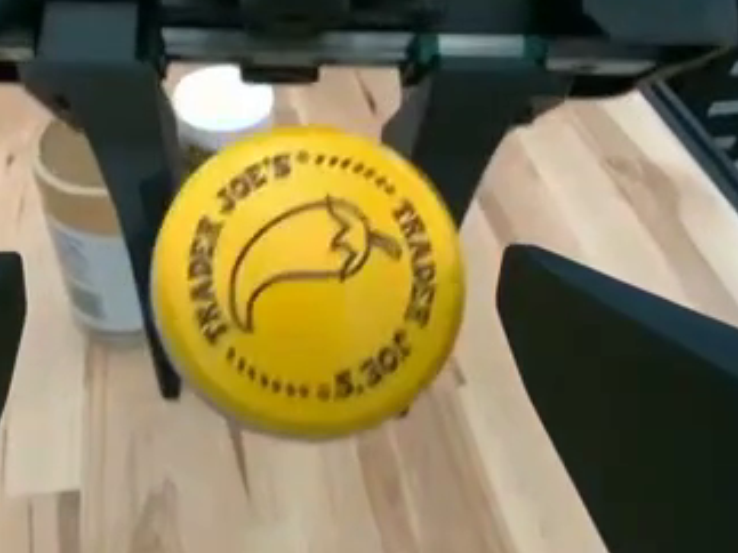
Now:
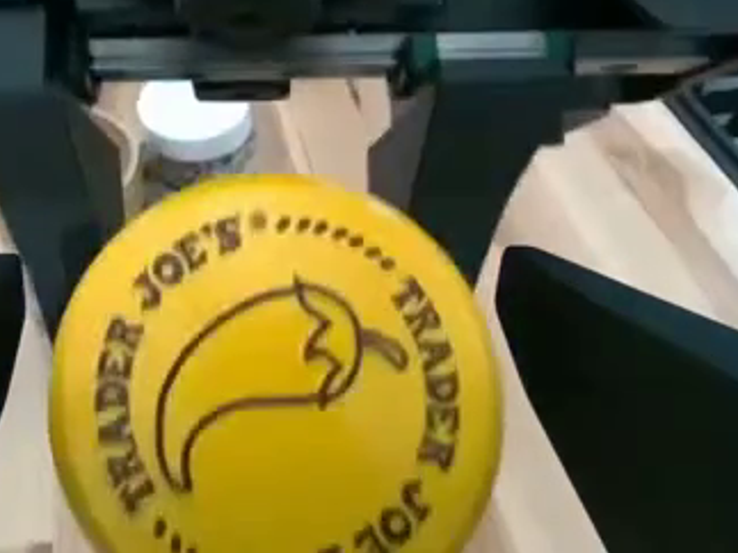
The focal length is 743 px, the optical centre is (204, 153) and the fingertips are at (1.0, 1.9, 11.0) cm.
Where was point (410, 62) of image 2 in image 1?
[417, 56]
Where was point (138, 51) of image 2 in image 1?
[201, 39]
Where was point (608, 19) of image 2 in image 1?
[574, 29]
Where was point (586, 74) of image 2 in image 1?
[554, 70]
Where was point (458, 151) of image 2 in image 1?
[449, 126]
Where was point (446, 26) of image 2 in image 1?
[446, 28]
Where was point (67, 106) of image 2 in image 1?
[151, 77]
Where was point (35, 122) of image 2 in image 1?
[127, 88]
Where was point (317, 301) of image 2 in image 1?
[341, 211]
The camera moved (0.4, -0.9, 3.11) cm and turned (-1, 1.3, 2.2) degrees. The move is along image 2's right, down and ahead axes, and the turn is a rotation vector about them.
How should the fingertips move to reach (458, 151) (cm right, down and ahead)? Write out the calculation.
Same point in image 1: (449, 126)
Lens distortion: small
Without the rotation = (449, 126) rotated by (1, -1.3, -2.2) degrees = (429, 104)
Shift in y = 104 - 151 = -47 px
Pixels from centre = 104 - 153 = -49 px
Depth = (focal length × move down - pixels from centre × move ahead) / shift = (743 × (-0.9) - (-49) × 3.11) / (-47) = (-668.7 - (-152.39)) / (-47) = -516.31 / (-47) = 11.0 cm
Right of the camera = (x - centre x) × depth / focal length = (458 - 204) × 11.0 / 743 = 3.8 cm
Down from the camera = (y - centre y) × depth / focal length = (151 - 153) × 11.0 / 743 = 0.0 cm
From the fingertips = (right, down, depth) - fingertips = (3.8, 0.0, 11.0) - (1.0, 1.9, 11.0) = (2.8, -1.9, 0.0) cm
Would the fingertips close on that exact spot? maybe
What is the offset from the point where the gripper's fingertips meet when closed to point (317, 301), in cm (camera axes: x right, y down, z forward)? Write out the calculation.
Same point in image 1: (341, 211)
Lens distortion: small
Without the rotation = (341, 211) rotated by (1, -1.3, -2.2) degrees = (325, 193)
Shift in y = 193 - 301 = -108 px
Pixels from centre = 193 - 153 = 40 px
Depth = (focal length × move down - pixels from centre × move ahead) / shift = (743 × (-0.9) - 40 × 3.11) / (-108) = (-668.7 - 124.4) / (-108) = -793.1 / (-108) = 7.3 cm
Right of the camera = (x - centre x) × depth / focal length = (317 - 204) × 7.3 / 743 = 1.1 cm
Down from the camera = (y - centre y) × depth / focal length = (301 - 153) × 7.3 / 743 = 1.5 cm
From the fingertips = (right, down, depth) - fingertips = (1.1, 1.5, 7.3) - (1.0, 1.9, 11.0) = (0.1, -0.4, -3.7) cm
Would the fingertips close on that exact spot? maybe
